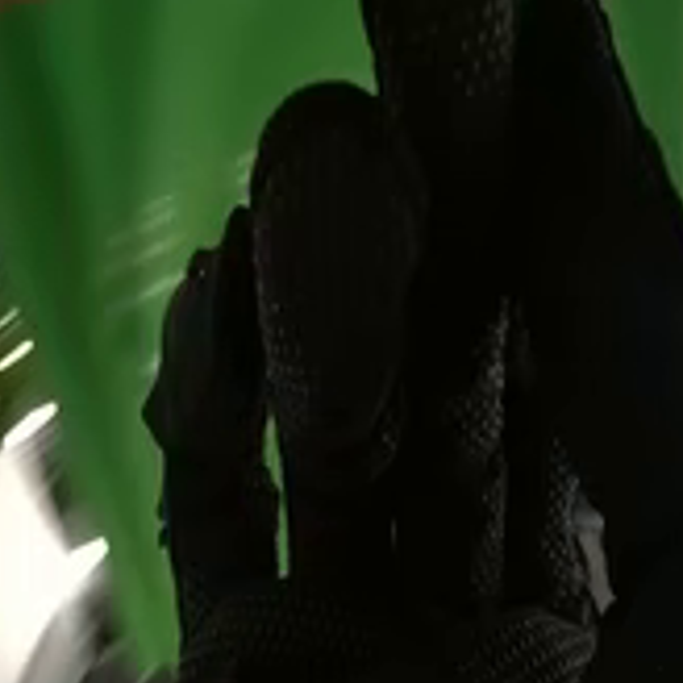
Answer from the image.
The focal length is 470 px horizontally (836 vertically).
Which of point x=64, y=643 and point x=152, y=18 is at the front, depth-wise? Point x=152, y=18
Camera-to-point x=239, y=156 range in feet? Roughly 4.0 ft
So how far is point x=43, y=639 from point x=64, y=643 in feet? Roughly 0.4 ft
